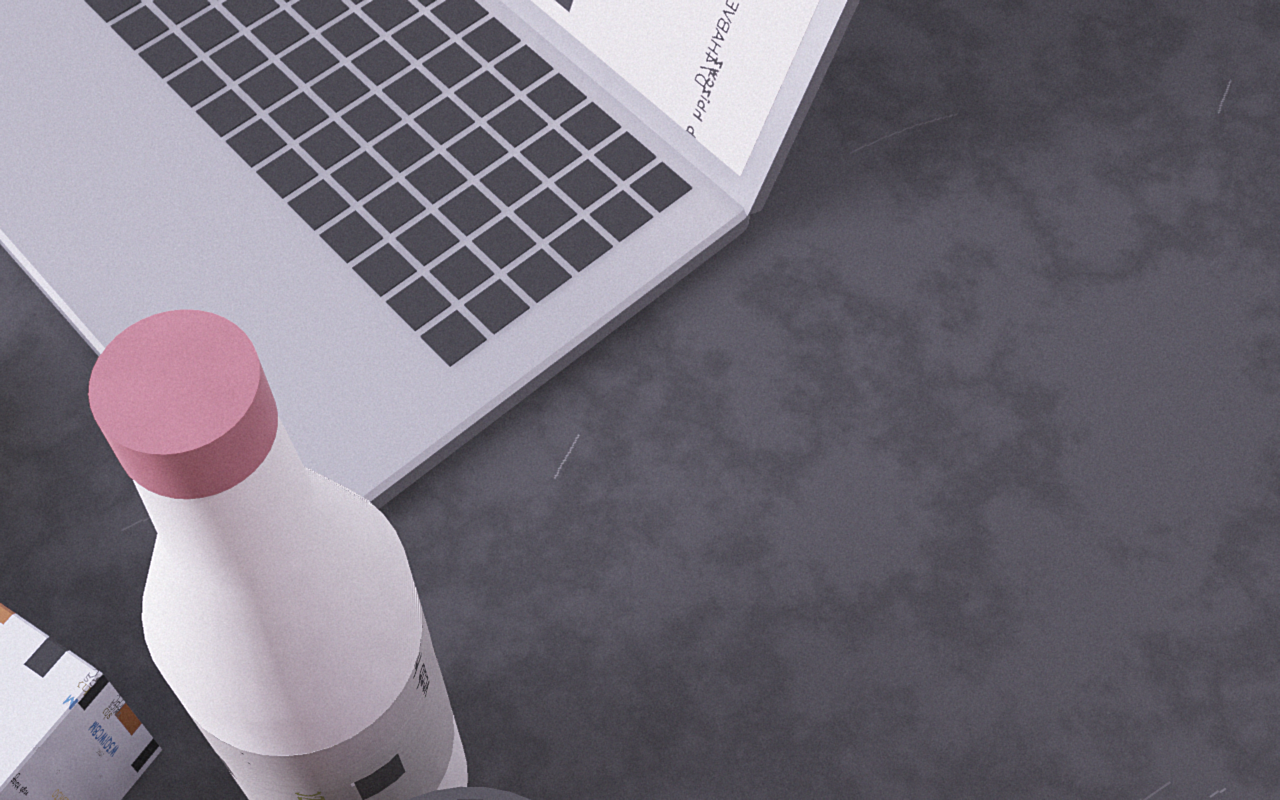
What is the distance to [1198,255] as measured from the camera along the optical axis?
1.922 ft

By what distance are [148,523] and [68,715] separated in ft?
0.354

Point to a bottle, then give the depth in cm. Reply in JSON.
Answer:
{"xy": [270, 579], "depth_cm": 33.0}

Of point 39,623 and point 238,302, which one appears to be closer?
point 39,623

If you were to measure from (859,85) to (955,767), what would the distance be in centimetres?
26.7

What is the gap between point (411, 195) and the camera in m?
0.585

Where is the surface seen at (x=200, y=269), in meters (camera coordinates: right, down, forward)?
(-0.152, -0.045, 0.570)

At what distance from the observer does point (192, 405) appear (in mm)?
288

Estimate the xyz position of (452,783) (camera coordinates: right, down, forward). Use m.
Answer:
(-0.053, 0.108, 0.463)

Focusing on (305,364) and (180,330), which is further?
(305,364)

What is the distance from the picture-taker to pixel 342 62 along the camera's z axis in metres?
0.618

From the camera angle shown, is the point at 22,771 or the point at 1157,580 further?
the point at 1157,580

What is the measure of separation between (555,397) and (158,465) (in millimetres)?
276

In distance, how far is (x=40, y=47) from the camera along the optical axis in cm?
62.2

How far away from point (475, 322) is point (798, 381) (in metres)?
0.112

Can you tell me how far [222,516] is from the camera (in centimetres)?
30.6

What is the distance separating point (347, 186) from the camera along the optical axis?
587mm

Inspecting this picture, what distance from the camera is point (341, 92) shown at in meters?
0.609
